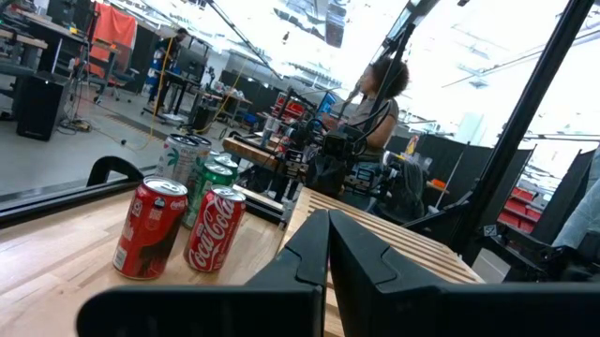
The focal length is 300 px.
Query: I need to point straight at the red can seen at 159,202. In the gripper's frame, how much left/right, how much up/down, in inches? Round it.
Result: left 7; down 4
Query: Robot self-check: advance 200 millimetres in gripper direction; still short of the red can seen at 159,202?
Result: Yes.
